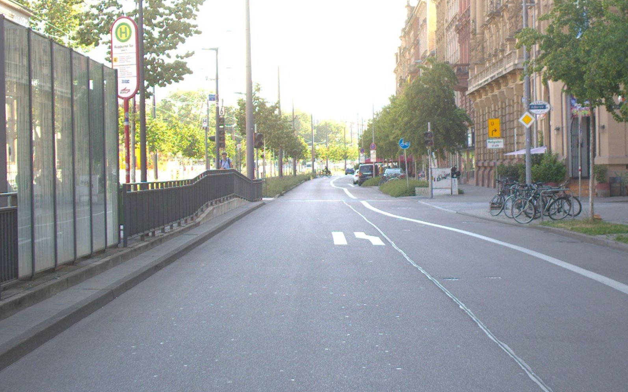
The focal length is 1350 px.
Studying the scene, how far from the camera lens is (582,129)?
2297 inches

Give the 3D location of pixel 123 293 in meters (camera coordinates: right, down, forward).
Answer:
(-2.11, 1.07, 15.05)

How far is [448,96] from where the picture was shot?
72.7 meters

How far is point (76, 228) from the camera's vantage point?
16.3 metres

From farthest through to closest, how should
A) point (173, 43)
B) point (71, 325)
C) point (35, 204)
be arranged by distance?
point (173, 43)
point (35, 204)
point (71, 325)

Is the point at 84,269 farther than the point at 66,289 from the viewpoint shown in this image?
Yes

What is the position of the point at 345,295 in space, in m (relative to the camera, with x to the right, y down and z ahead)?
(0.38, 1.18, 16.11)

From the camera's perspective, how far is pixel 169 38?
25946 millimetres

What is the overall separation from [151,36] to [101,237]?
6.00 metres

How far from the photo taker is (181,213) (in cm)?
2648

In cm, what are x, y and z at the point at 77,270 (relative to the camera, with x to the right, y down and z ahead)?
(-282, 89, 1610)

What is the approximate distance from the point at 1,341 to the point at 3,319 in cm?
84

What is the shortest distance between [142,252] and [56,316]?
740cm

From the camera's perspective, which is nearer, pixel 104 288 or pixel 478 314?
pixel 478 314

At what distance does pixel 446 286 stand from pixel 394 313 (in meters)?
3.59

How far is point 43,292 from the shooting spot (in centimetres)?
1347

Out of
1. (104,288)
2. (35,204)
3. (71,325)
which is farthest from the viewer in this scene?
(104,288)

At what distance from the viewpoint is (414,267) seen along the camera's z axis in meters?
20.8

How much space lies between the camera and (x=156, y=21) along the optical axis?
25.7 meters

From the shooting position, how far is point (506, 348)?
37.9 feet

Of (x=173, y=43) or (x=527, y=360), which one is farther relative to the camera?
(x=173, y=43)

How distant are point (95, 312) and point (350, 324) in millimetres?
2509

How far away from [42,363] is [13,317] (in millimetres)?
1695
